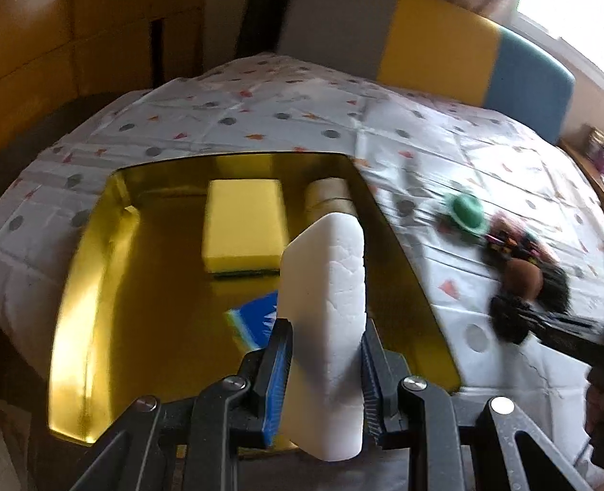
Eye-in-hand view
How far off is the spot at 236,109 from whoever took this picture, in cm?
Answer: ~50.4cm.
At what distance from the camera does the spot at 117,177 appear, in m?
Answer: ~0.277m.
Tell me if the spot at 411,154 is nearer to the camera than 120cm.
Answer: Yes.
